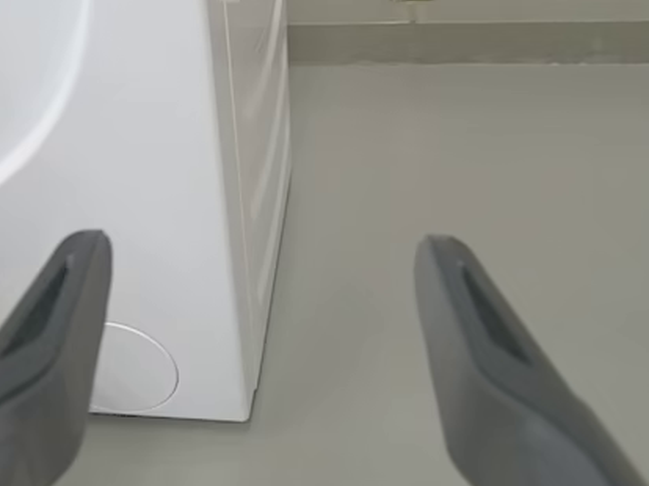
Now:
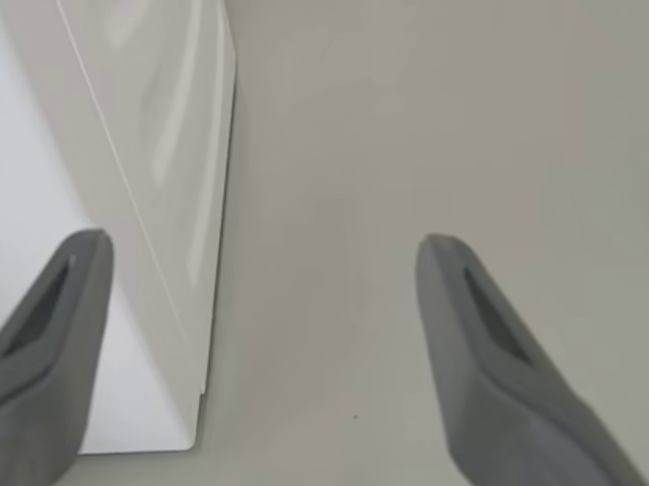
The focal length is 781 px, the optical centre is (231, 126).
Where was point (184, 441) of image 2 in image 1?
[243, 416]
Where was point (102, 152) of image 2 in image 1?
[235, 181]
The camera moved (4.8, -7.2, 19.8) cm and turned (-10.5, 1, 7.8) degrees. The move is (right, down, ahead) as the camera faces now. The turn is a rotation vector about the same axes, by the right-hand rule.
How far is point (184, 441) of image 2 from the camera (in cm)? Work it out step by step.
In image 1: (243, 416)
Lens distortion: small
Without the rotation = (243, 416) rotated by (10.5, -1, -7.8) degrees = (257, 259)
Parallax in y = 259 − 441 = -182 px
Pixels from centre = 259 − 126 = 133 px
Depth = (focal length × move down − pixels from centre × move ahead) / parallax = (781 × (-7.2) − 133 × 19.8) / (-182) = (-5623.2 − 2633.4) / (-182) = -8256.6 / (-182) = 45.4 cm
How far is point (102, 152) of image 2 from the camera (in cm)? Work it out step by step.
In image 1: (235, 181)
Lens distortion: small
Without the rotation = (235, 181) rotated by (10.5, -1, -7.8) degrees = (219, 38)
Parallax in x = 219 − 102 = 117 px
Pixels from centre = 219 − 231 = -12 px
Depth = (focal length × move right − pixels from centre × move ahead) / parallax = (781 × 4.8 − (-12) × 19.8) / 117 = (3748.8 − (-237.6)) / 117 = 3986.4 / 117 = 34.1 cm
